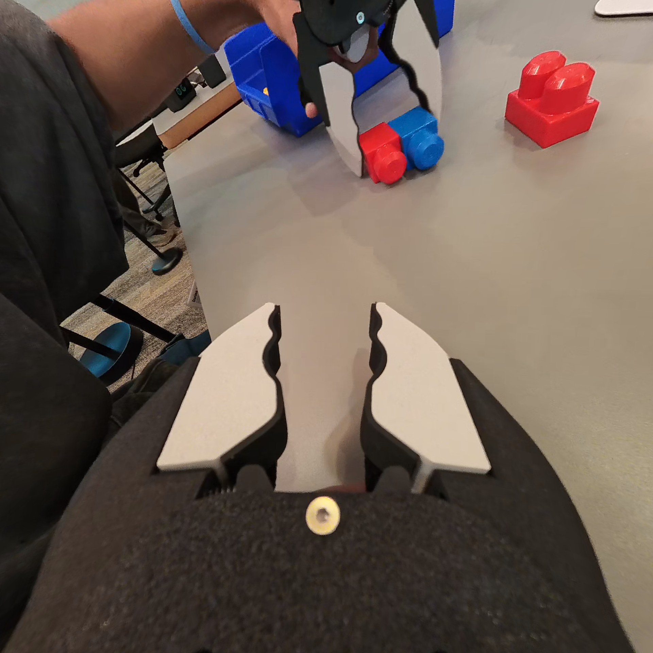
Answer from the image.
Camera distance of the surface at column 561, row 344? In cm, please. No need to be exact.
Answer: 14 cm
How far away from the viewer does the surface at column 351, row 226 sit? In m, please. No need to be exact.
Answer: 0.25 m
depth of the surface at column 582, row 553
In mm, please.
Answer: 48 mm
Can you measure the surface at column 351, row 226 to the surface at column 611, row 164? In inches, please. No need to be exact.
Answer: 7 in
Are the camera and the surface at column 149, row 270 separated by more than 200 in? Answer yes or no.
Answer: no
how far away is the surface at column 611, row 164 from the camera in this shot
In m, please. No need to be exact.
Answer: 0.18 m
